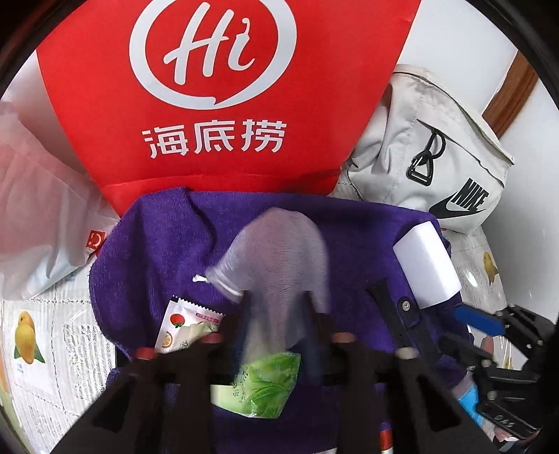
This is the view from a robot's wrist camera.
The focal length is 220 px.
Can you measure the spot at pixel (327,345) to the spot at pixel (369,157)?
1: 6.6 centimeters 2: 9.7 centimeters 3: 21.0 centimeters 4: 14.3 centimeters
3
What's the distance to the spot at pixel (348,299) from the camera position?
1: 18.5 centimeters 2: 9.1 centimeters
1
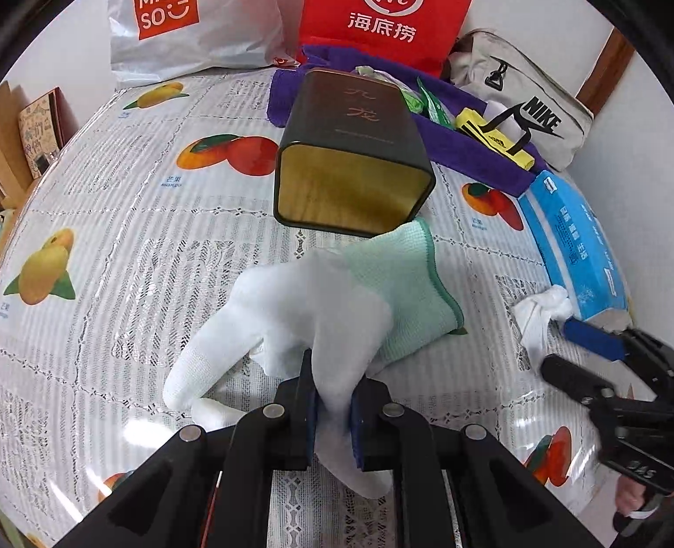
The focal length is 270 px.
Can you measure the spot at pixel (262,192) to the spot at pixel (389,81)?
1: 21.1 centimeters 2: 130.4 centimeters 3: 71.1 centimeters 4: 38.7 centimeters
1
What's the distance to the spot at pixel (389,81) from the camera position?
1: 24.5 centimeters 2: 38.5 centimeters 3: 15.6 centimeters
1
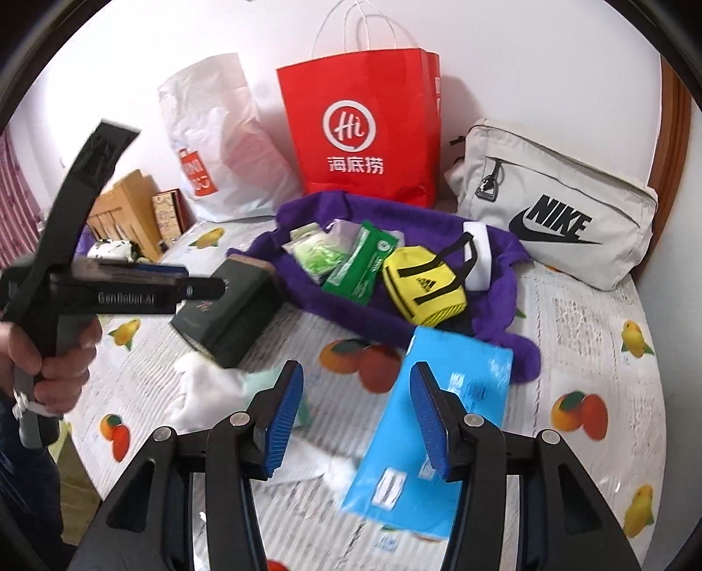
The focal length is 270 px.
Can you measure the spot at pixel (402,166) to the spot at pixel (390,223)?
1: 6.1 centimeters 2: 9.4 centimeters
2
What's the distance to the spot at pixel (558,174) from the camera position?
1: 25.8 centimeters 2: 7.8 centimeters 3: 17.3 centimeters 4: 11.6 centimeters
1
